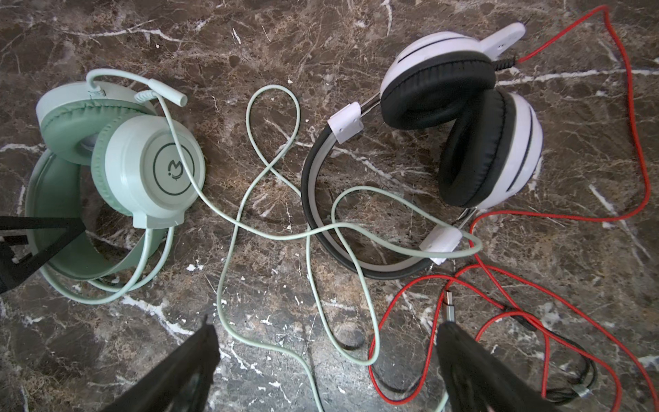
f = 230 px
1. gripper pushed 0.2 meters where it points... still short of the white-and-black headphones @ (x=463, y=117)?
No.
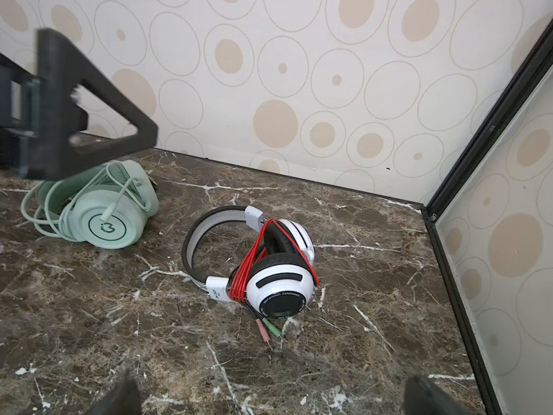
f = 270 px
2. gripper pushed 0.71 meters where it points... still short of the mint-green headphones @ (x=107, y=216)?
No.
